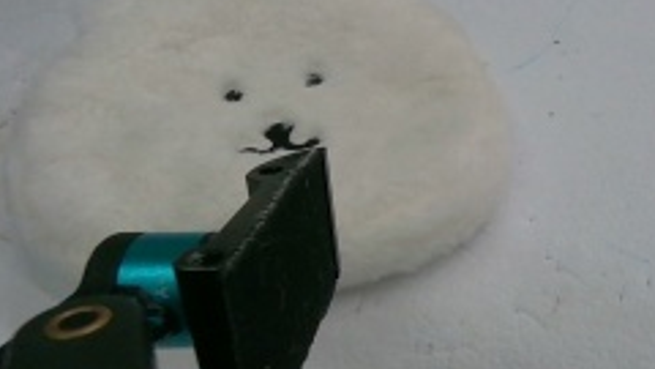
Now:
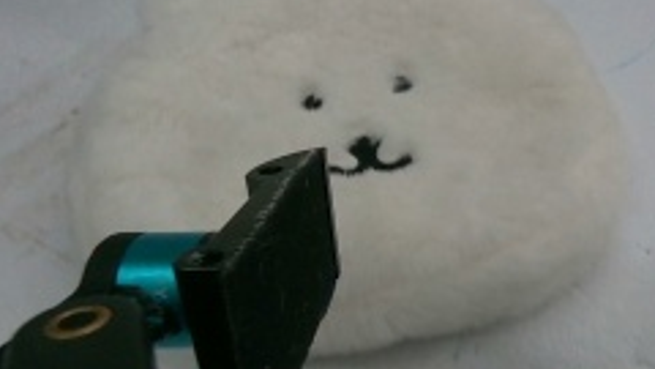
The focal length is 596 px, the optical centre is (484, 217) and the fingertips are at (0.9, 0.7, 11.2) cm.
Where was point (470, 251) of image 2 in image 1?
[362, 210]
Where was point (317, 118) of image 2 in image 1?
[237, 108]
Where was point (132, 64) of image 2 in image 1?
[68, 62]
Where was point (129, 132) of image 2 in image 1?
[64, 120]
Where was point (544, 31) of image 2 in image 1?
[438, 32]
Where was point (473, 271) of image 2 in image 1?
[365, 228]
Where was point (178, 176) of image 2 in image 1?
[109, 156]
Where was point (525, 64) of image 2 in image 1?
[421, 60]
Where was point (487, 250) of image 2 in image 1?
[377, 209]
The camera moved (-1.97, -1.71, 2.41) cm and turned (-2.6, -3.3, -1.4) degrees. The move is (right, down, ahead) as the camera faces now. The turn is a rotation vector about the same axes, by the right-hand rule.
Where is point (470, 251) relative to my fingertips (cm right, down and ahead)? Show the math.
Match in image 1: (362, 210)
Lens distortion: small
Without the rotation = (362, 210) rotated by (2.6, 3.3, 1.4) degrees = (398, 181)
Disparity in x = 398 - 470 = -72 px
Pixels from centre = 398 - 484 = -86 px
Depth = (focal length * move right - pixels from centre * move ahead) / disparity = (596 * (-1.97) - (-86) * 2.41) / (-72) = (-1174.12 - (-207.26)) / (-72) = -966.86 / (-72) = 13.4 cm
Right of the camera = (x - centre x) * depth / focal length = (470 - 484) * 13.4 / 596 = -0.3 cm
Down from the camera = (y - centre y) * depth / focal length = (251 - 217) * 13.4 / 596 = 0.8 cm
Offset = (right, down, depth) - fingertips = (-0.3, 0.8, 13.4) - (0.9, 0.7, 11.2) = (-1.2, 0.1, 2.2) cm
Would closing now pinch that exact spot? no
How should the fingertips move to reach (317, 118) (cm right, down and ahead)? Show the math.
Match in image 1: (237, 108)
Lens distortion: small
Without the rotation = (237, 108) rotated by (2.6, 3.3, 1.4) degrees = (277, 77)
Disparity in y = 77 - 118 = -41 px
Pixels from centre = 77 - 217 = -140 px
Depth = (focal length * move down - pixels from centre * move ahead) / disparity = (596 * (-1.71) - (-140) * 2.41) / (-41) = (-1019.16 - (-337.4)) / (-41) = -681.76 / (-41) = 16.6 cm
Right of the camera = (x - centre x) * depth / focal length = (317 - 484) * 16.6 / 596 = -4.7 cm
Down from the camera = (y - centre y) * depth / focal length = (118 - 217) * 16.6 / 596 = -2.8 cm
Offset = (right, down, depth) - fingertips = (-4.7, -2.8, 16.6) - (0.9, 0.7, 11.2) = (-5.6, -3.5, 5.4) cm
Would closing now pinch that exact spot? no
